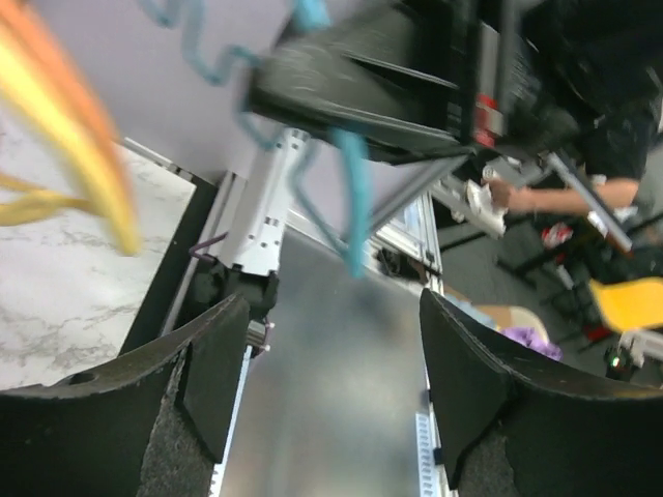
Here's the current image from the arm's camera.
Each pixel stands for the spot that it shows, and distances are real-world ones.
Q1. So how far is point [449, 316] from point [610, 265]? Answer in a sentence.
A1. Point [610, 265] lies at a distance from point [449, 316] of about 419.2 cm.

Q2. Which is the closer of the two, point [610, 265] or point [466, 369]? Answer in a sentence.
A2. Comparing point [610, 265] with point [466, 369], the nearer to the camera is point [466, 369].

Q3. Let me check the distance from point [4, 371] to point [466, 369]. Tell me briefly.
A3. From point [4, 371] to point [466, 369] it is 50.8 cm.

